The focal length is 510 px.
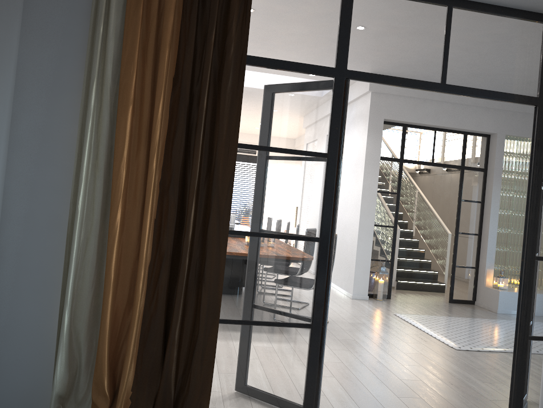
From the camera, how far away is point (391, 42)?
313 centimetres

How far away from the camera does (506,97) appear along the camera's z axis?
3249 millimetres

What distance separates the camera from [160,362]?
260 centimetres

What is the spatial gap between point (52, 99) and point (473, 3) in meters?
2.60

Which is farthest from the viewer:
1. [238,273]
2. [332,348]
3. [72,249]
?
[332,348]

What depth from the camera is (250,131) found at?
9.83 ft

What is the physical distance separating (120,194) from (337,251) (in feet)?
20.4

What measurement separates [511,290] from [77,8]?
7.20 m

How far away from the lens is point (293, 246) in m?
3.05

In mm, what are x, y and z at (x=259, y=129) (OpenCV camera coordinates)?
(-71, -443, 3004)

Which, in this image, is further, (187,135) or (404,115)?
(404,115)

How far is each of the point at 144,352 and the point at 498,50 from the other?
2.82m

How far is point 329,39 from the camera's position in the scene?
306 cm

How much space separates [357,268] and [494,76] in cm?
460

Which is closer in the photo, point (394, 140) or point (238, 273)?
point (238, 273)

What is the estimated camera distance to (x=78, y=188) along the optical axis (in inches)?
99.4

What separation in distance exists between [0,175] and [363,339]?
3.82m

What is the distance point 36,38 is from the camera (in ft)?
8.49

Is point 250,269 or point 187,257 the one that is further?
point 250,269

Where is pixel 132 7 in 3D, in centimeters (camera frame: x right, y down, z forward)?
(-72, -101, 259)

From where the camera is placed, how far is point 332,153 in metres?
3.07

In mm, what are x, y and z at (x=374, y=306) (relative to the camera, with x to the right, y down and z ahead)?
(1434, 1421, 7040)

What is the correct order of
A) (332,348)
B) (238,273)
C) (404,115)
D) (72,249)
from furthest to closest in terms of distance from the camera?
1. (404,115)
2. (332,348)
3. (238,273)
4. (72,249)
